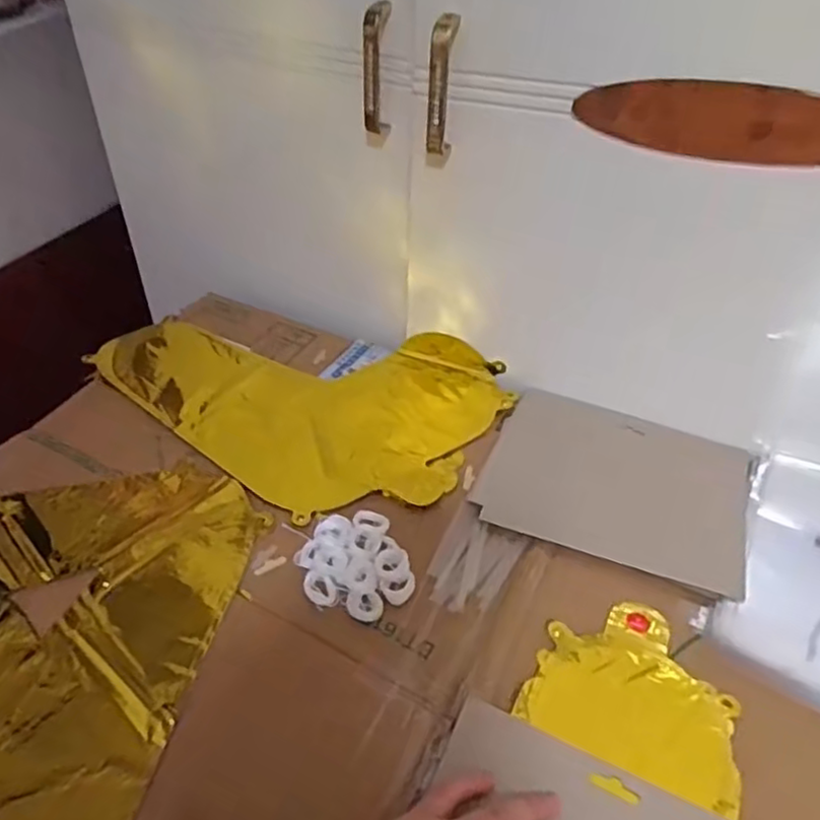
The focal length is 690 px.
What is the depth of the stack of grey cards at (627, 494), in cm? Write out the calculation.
Opposite edges: (490, 452), (747, 535)
True size ≈ 22.5 cm
Size in the image = √((747 − 490)² + (535 − 452)²) = 270 px
Distance = focal length × true size ÷ size in the image = 690 × 22.5 ÷ 270 = 57.5 cm
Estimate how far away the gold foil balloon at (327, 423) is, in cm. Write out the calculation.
Opposite edges: (100, 377), (516, 399)
True size ≈ 42.6 cm
Size in the image = √((516 − 100)² + (399 − 377)²) = 417 px
Distance = focal length × true size ÷ size in the image = 690 × 42.6 ÷ 417 = 70.5 cm
